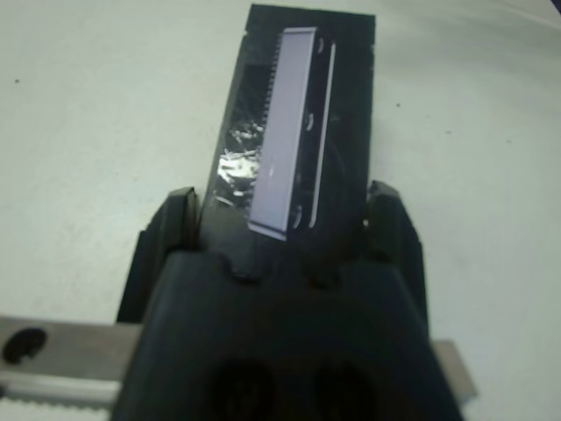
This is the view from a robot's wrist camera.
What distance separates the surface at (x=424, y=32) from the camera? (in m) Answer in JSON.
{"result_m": 0.203}
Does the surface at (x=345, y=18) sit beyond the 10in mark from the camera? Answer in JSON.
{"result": false}
